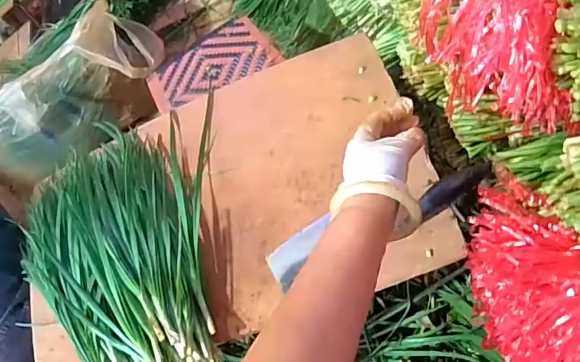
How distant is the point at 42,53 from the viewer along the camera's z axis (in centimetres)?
129.8

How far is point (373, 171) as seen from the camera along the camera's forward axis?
1.232ft

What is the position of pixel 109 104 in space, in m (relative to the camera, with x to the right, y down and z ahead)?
(-0.515, -0.222, 1.211)

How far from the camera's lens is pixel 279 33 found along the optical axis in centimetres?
134.6

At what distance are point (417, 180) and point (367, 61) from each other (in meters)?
0.22

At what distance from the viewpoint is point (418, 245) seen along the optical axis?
1.656ft

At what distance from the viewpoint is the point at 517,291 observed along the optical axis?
1.140 feet

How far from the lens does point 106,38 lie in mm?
1168

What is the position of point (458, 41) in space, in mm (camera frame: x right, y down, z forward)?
(154, -135, 395)

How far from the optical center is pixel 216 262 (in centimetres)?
58.5

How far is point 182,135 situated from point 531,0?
54.0cm

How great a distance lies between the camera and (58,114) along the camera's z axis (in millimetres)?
1158

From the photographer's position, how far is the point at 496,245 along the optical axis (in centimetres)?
38.4

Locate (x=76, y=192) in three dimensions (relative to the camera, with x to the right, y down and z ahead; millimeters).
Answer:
(-346, 11, 678)

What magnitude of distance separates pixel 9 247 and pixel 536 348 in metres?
0.97
